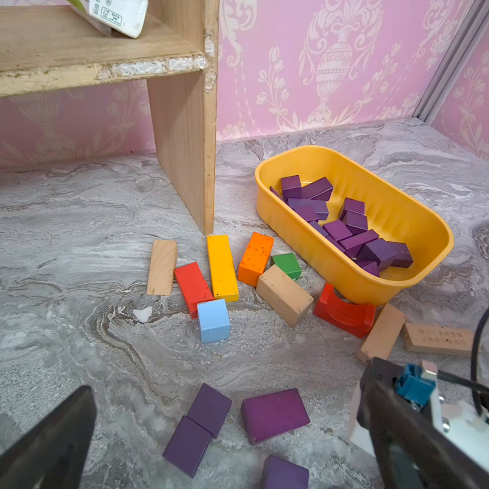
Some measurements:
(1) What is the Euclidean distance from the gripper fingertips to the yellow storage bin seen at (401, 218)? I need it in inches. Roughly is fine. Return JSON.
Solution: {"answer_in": 15}
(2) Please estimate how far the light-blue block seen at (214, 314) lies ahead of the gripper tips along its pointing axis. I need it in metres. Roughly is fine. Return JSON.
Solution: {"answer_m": 0.16}
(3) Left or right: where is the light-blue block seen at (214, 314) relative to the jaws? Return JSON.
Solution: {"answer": "left"}
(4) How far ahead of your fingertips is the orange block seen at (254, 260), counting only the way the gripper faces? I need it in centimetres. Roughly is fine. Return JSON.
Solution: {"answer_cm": 22}
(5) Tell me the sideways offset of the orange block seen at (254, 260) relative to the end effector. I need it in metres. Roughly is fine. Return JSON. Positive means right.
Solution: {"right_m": 0.03}
